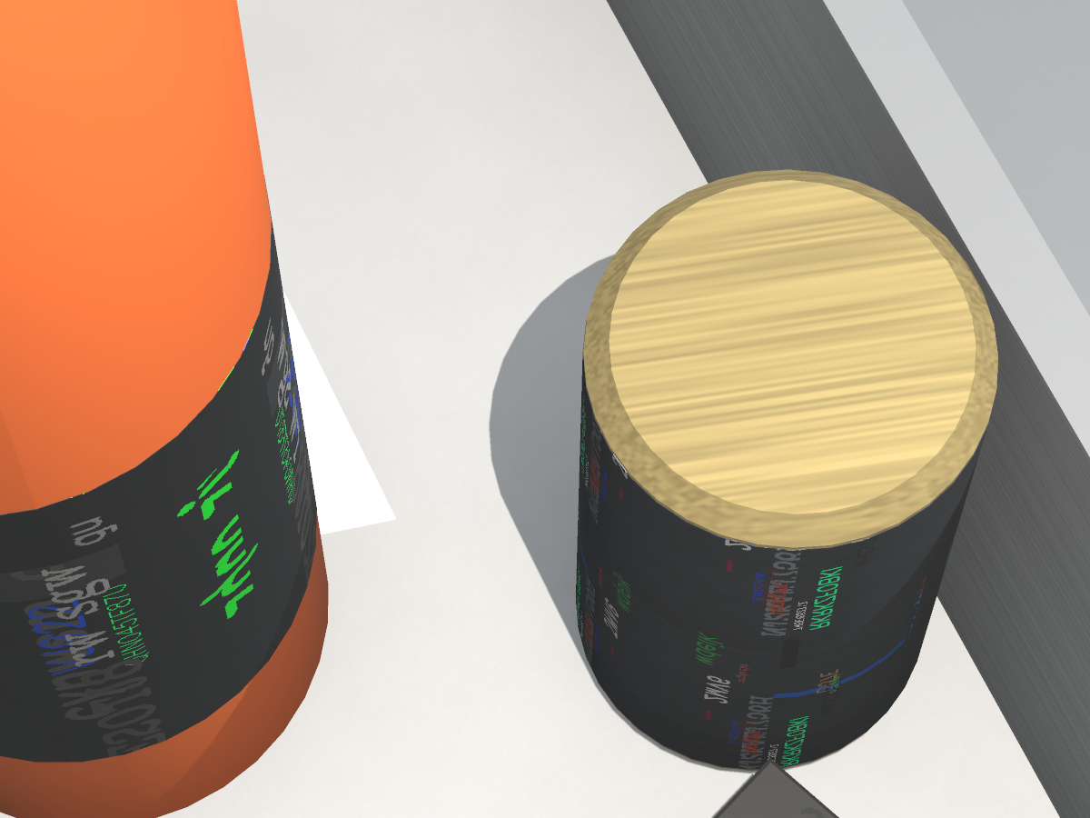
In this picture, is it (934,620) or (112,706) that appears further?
(934,620)

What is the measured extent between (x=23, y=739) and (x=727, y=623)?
12.3cm

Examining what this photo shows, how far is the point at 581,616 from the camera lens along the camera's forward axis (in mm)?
642

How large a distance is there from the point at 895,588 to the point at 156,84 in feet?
0.615

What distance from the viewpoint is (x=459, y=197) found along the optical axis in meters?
0.696

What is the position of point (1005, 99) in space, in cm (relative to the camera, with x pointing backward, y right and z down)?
(-70.2, 9.3, -6.2)

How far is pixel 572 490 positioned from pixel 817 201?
12.8 cm

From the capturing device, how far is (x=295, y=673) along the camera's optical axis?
25.09 inches

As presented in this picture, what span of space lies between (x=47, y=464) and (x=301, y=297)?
0.658 feet

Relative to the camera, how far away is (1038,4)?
71.0 cm

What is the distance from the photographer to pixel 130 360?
476 mm

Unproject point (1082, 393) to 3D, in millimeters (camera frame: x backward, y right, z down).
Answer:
(-548, 85, -3)

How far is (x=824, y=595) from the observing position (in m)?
0.560

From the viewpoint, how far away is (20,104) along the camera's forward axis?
0.421 meters

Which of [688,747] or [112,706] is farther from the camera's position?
[688,747]

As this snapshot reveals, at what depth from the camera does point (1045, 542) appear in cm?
58.3

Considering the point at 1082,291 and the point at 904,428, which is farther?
the point at 1082,291
